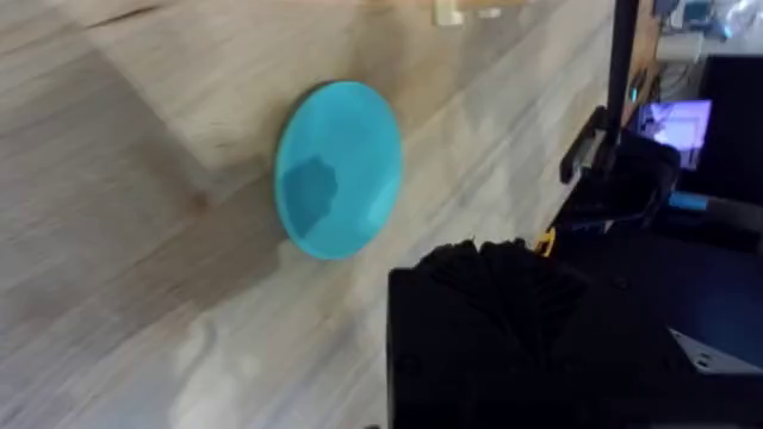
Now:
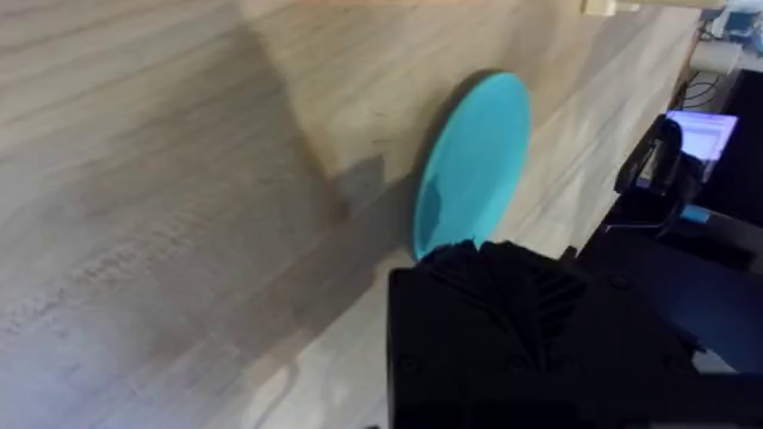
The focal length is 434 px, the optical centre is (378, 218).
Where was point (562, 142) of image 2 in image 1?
[459, 137]
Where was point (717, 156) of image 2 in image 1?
[700, 142]
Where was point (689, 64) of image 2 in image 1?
[655, 58]
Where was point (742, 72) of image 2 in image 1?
[709, 58]
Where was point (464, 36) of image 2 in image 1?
[293, 56]
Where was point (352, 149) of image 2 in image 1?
[195, 152]
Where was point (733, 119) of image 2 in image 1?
[708, 104]
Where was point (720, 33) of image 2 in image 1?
[680, 25]
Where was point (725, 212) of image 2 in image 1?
[722, 196]
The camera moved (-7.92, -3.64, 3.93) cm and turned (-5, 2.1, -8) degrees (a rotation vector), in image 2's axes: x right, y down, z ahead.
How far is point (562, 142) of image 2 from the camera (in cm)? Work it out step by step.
Match in image 1: (459, 137)
Lens distortion: small
With the camera's turn undone = (459, 137) rotated by (5, -2.1, 8) degrees = (457, 109)
Disparity in x = 457 − 562 = -105 px
Pixels from centre = 457 − 378 = 79 px
Depth = (focal length × move right − pixels from centre × move ahead) ÷ disparity = (434 × (-7.92) − 79 × 3.93) ÷ (-105) = (-3437.28 − 310.47) ÷ (-105) = -3747.75 ÷ (-105) = 35.7 cm
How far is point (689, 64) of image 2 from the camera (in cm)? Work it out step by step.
Match in image 1: (655, 58)
Lens distortion: small
With the camera's turn undone = (655, 58) rotated by (5, -2.1, 8) degrees = (664, 58)
Disparity in x = 664 − 689 = -25 px
Pixels from centre = 664 − 378 = 286 px
Depth = (focal length × move right − pixels from centre × move ahead) ÷ disparity = (434 × (-7.92) − 286 × 3.93) ÷ (-25) = (-3437.28 − 1123.98) ÷ (-25) = -4561.26 ÷ (-25) = 182.5 cm
